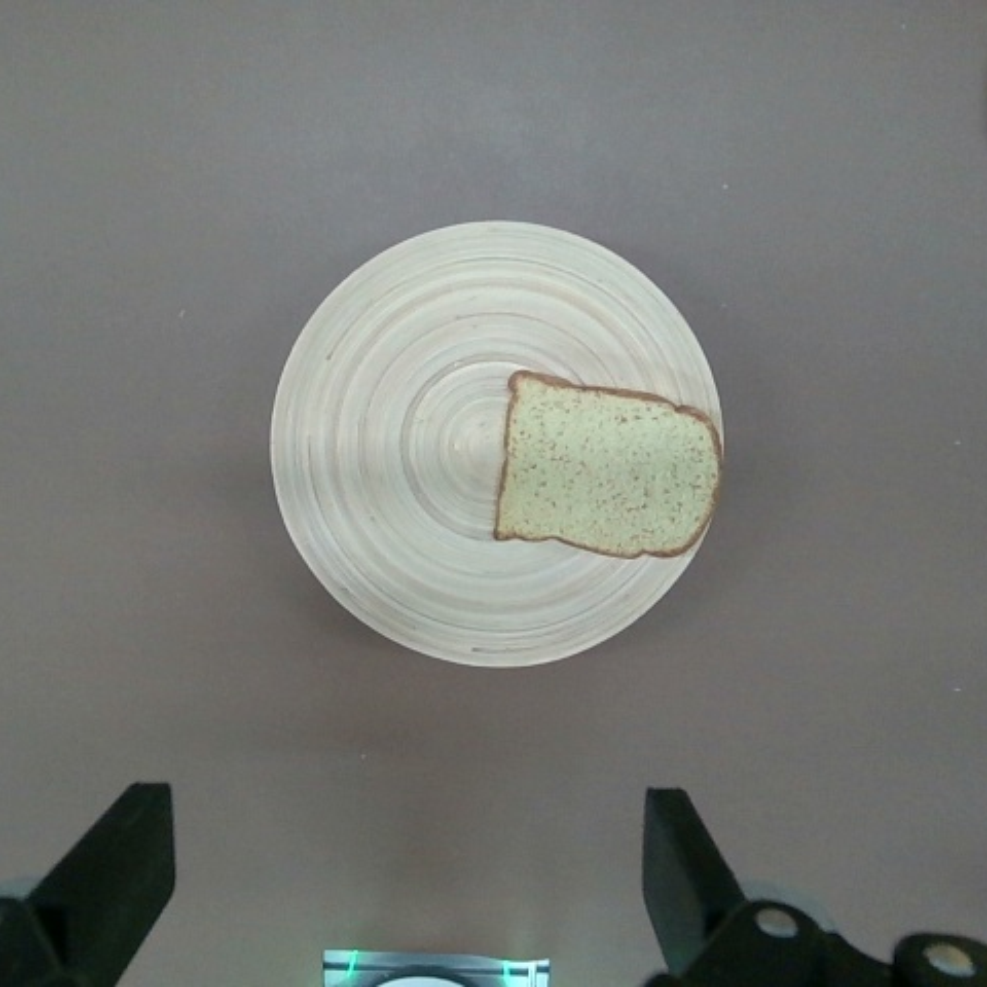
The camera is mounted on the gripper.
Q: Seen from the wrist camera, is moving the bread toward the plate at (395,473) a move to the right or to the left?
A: left
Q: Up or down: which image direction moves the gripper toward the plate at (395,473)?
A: up
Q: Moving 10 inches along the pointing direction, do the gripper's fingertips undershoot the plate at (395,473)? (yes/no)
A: yes
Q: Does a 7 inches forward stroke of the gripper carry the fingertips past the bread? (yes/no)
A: no
